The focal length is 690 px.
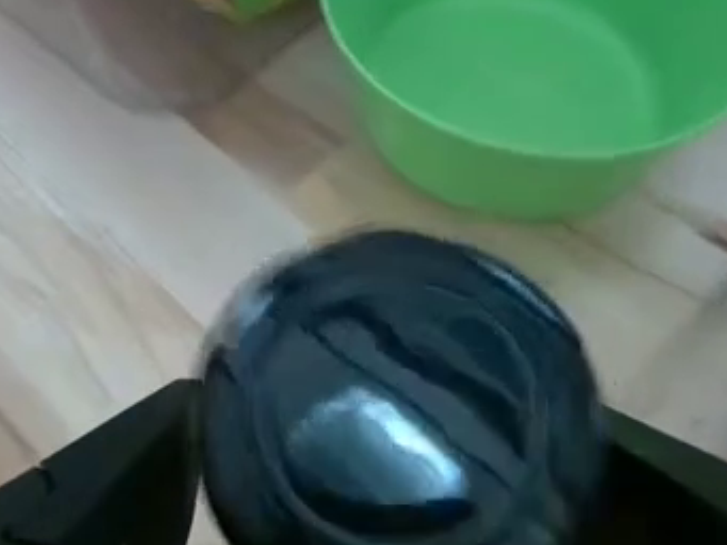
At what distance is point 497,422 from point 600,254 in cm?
14.3

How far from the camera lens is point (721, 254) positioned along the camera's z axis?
20.9 centimetres

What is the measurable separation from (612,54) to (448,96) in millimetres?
59

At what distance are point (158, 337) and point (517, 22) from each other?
0.531 ft

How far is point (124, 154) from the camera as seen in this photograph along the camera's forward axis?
0.710 ft

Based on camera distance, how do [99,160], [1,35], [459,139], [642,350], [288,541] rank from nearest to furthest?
[288,541] → [459,139] → [642,350] → [99,160] → [1,35]

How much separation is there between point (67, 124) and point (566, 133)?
160 mm

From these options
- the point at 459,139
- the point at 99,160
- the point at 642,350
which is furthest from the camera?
the point at 99,160

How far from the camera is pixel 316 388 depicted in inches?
3.02

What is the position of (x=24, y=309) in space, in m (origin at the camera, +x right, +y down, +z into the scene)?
(-0.097, 0.011, 0.190)

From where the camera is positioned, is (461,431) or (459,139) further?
(459,139)

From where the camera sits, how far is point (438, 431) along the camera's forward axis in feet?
0.245

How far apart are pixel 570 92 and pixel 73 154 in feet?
0.530

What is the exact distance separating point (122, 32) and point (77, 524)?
0.718ft

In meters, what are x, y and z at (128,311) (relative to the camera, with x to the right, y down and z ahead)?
(-0.067, 0.011, 0.191)

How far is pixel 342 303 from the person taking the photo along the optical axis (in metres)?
0.081

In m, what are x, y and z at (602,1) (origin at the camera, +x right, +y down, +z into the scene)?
(0.079, -0.091, 0.240)

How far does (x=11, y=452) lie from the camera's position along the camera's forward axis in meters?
0.171

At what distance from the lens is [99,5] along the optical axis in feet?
0.809

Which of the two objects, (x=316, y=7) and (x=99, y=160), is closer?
(x=99, y=160)

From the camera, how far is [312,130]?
0.223m

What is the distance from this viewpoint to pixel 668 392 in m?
0.187

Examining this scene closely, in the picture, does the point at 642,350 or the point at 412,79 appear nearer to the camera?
the point at 642,350
